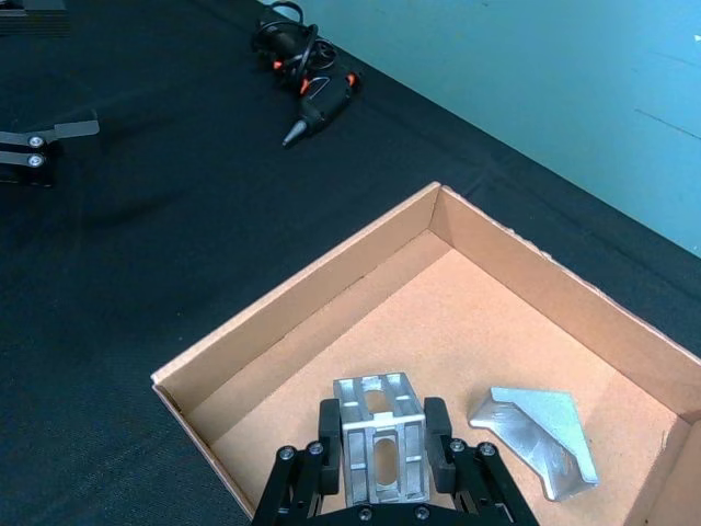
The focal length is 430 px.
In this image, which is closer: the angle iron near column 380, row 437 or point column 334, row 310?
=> Going with the angle iron near column 380, row 437.
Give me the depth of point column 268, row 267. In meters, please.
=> Approximately 0.277 meters.
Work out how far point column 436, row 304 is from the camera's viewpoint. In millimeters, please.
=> The camera is 267 millimeters from point column 436, row 304.
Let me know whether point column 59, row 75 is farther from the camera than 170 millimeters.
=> Yep
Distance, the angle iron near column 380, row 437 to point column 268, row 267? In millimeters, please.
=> Just about 153 millimeters.
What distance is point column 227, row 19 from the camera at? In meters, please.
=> The camera is 0.482 meters from point column 227, row 19.
